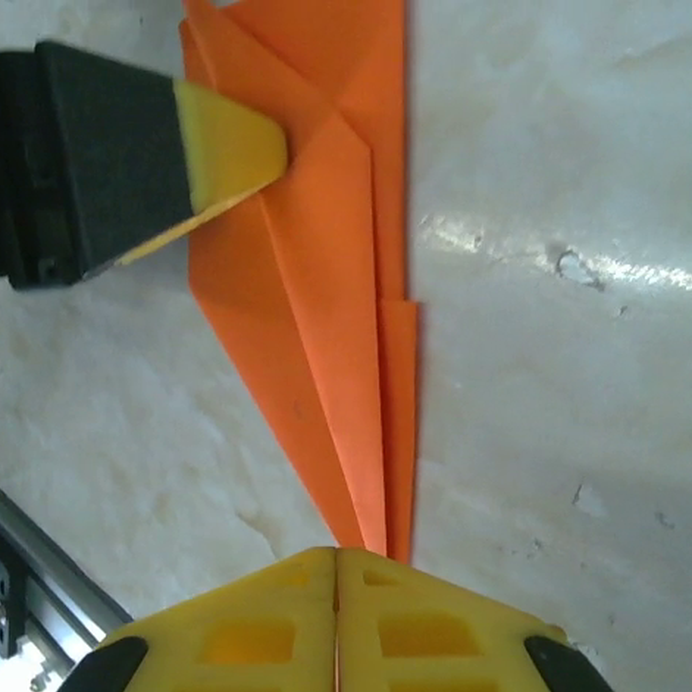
<question>Is the orange paper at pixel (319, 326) positioned less than 70 millimetres from the arm's fingertips?
Options: No | Yes</question>
<answer>No</answer>
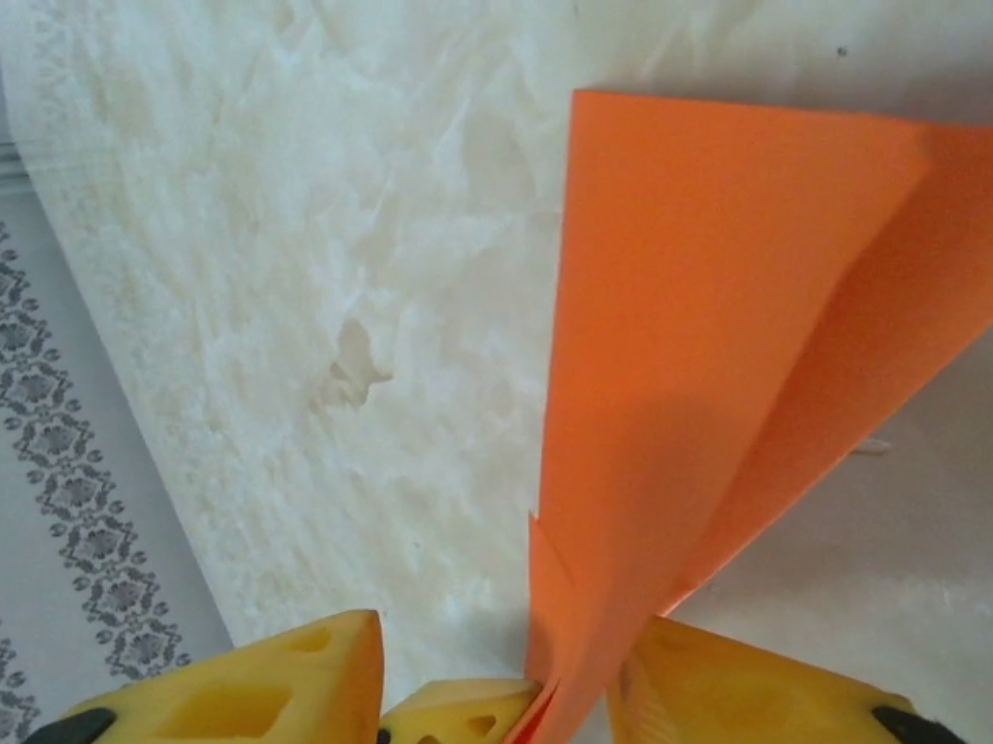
<question>Is the orange paper at pixel (748, 244) positioned less than 37 millimetres from the arm's fingertips?
Options: Yes | No</question>
<answer>No</answer>
